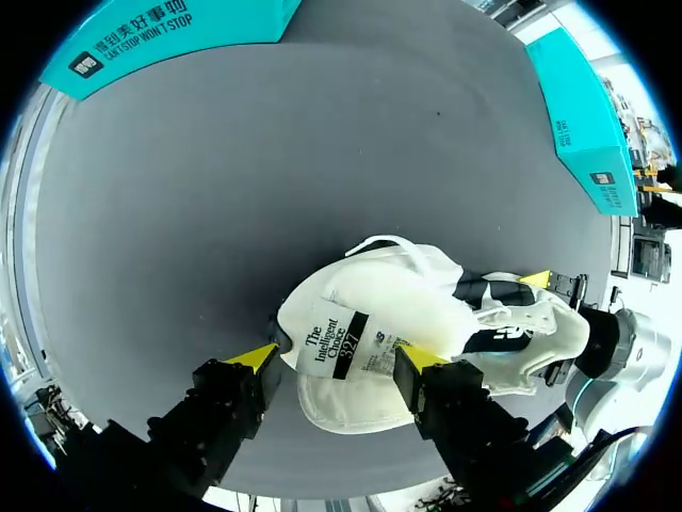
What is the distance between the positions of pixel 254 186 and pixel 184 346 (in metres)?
0.162

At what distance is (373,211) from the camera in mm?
175

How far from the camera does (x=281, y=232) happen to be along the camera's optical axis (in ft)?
0.549

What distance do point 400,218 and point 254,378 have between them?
0.511 ft

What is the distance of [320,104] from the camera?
0.155 m

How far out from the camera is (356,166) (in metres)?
0.168

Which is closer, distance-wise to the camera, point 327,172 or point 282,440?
point 327,172

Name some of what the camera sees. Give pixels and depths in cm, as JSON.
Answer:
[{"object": "tongue", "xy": [339, 344], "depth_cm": 12.4}]

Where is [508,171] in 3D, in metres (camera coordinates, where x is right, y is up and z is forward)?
(0.196, 0.104, 0.191)

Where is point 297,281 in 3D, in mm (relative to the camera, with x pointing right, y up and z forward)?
(-33, -15, 175)

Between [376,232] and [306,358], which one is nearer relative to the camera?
[306,358]

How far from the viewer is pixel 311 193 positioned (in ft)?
0.545

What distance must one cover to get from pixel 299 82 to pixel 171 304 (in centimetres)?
22.8

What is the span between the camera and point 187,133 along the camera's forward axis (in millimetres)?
140

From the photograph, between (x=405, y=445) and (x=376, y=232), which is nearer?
(x=376, y=232)

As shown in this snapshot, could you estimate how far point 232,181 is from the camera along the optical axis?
15.5cm

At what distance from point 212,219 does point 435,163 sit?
0.196 m

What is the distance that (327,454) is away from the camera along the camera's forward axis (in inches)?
8.34
